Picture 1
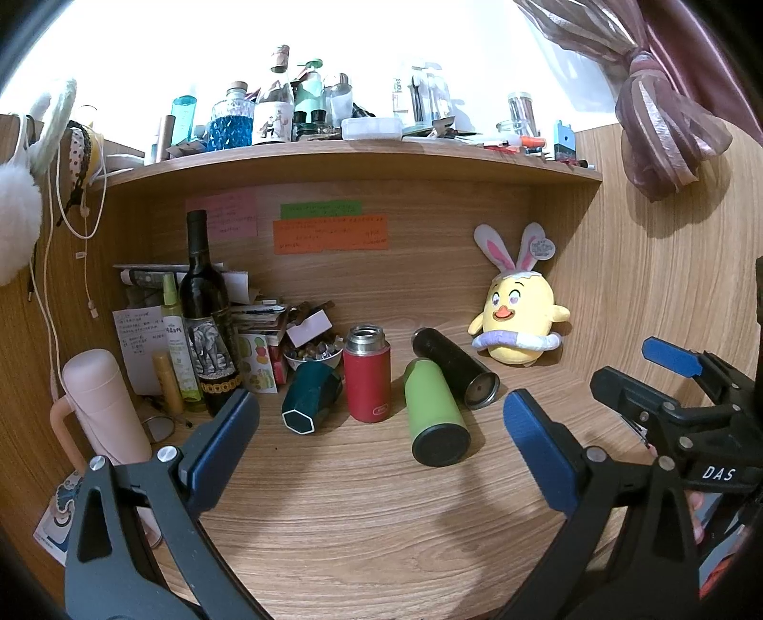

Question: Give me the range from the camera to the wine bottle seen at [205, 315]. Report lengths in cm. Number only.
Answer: 31.8

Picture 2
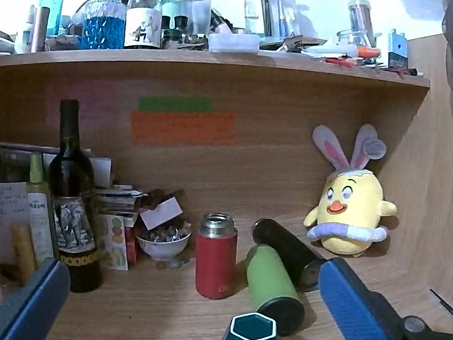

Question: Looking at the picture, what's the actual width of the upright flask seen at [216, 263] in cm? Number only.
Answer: 5.9

